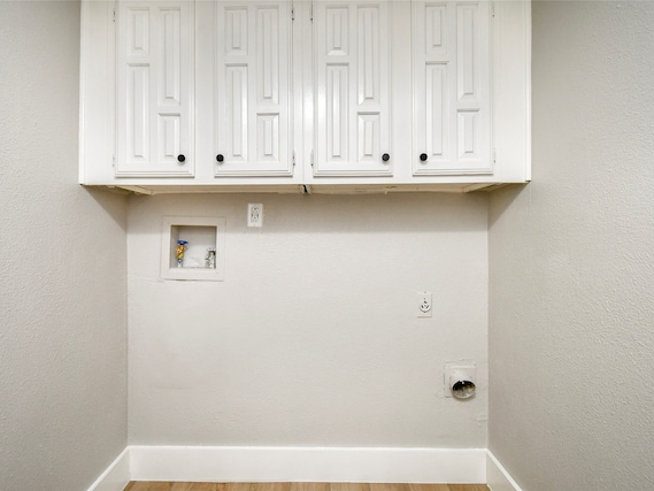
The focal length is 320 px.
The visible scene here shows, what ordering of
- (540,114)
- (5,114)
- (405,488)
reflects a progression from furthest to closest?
(405,488)
(540,114)
(5,114)

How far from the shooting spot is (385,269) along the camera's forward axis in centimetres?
169

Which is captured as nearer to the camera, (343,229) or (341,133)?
(341,133)

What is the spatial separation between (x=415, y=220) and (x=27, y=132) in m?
1.63

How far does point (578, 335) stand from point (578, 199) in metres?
0.45

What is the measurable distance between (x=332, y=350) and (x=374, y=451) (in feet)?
1.83

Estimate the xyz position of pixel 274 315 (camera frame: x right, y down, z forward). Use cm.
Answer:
(-28, 37, 168)

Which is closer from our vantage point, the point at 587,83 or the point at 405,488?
the point at 587,83

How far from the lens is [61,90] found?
124cm

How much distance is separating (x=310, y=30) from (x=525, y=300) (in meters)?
1.44

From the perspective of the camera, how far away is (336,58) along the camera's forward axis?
133 cm

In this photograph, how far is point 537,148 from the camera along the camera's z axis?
132cm

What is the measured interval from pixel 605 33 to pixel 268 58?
115 centimetres

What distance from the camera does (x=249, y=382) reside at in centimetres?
168

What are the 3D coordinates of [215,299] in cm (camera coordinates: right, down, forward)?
(-59, 28, 168)

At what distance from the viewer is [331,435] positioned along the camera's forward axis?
1683 millimetres

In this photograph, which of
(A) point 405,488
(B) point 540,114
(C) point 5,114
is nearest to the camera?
(C) point 5,114

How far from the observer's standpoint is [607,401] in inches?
38.8

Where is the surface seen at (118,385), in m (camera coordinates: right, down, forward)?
(-1.04, 0.70, 1.59)

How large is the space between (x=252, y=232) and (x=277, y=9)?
99cm

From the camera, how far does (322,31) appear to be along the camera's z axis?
133 cm

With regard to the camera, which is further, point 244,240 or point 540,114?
point 244,240

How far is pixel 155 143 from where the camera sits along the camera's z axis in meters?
1.34
